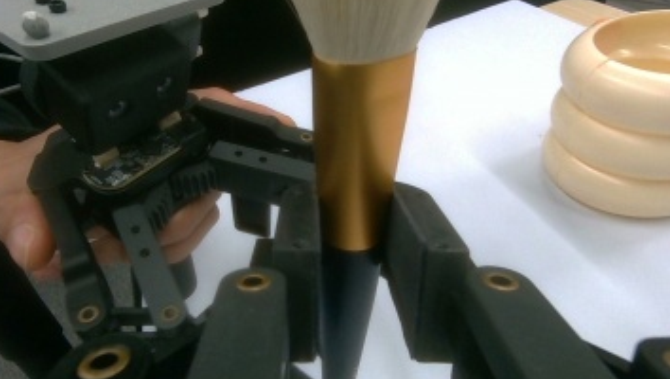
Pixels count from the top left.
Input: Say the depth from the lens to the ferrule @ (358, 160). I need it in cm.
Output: Depth: 7.9 centimetres.
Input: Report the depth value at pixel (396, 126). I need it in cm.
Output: The camera is 7.7 centimetres from pixel (396, 126).
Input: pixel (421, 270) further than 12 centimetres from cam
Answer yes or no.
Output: No.
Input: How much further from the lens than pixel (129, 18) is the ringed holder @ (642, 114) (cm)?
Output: The ringed holder @ (642, 114) is 9.8 centimetres farther back.
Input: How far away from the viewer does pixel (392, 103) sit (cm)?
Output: 7.4 centimetres, roughly.
